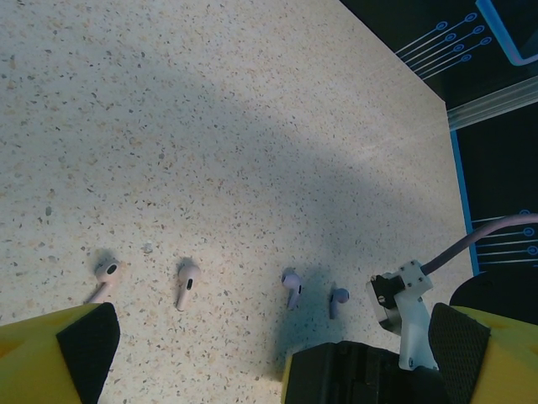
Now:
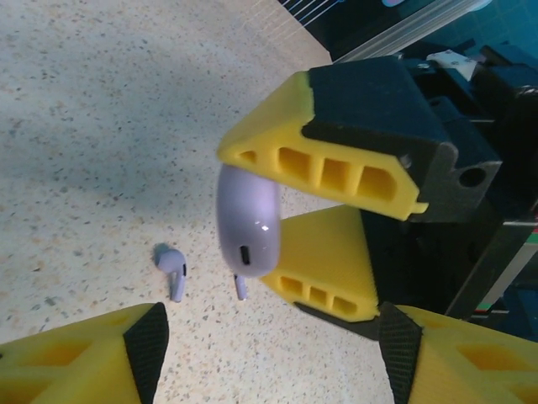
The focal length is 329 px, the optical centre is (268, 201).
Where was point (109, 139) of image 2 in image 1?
[265, 191]
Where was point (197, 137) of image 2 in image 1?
[318, 190]
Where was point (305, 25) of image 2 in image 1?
[424, 79]
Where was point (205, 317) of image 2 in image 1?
[306, 325]
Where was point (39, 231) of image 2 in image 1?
[225, 250]
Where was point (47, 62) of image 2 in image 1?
[239, 141]
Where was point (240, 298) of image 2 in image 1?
[332, 317]
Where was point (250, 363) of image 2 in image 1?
hidden
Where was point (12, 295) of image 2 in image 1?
[210, 285]
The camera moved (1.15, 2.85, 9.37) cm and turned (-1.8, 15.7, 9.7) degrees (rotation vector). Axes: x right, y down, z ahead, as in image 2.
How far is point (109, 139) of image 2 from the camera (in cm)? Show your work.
In image 1: (265, 191)
Lens distortion: small
With the camera's turn undone = (265, 191) rotated by (1.8, -15.7, -9.7) degrees = (170, 189)
Shift in x = 170 - 109 = 61 px
Pixels from centre = 170 - 268 = -98 px
Depth = (focal length * move right - pixels from centre * move ahead) / shift = (329 * 1.15 - (-98) * 9.37) / 61 = (378.35 - (-918.26)) / 61 = 1296.61 / 61 = 21.3 cm
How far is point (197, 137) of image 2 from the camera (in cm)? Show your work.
In image 1: (318, 190)
Lens distortion: small
With the camera's turn undone = (318, 190) rotated by (1.8, -15.7, -9.7) degrees = (224, 179)
Shift in y = 179 - 137 = 42 px
Pixels from centre = 179 - 201 = -22 px
Depth = (focal length * move down - pixels from centre * move ahead) / shift = (329 * 2.85 - (-22) * 9.37) / 42 = (937.65 - (-206.14)) / 42 = 1143.79 / 42 = 27.2 cm
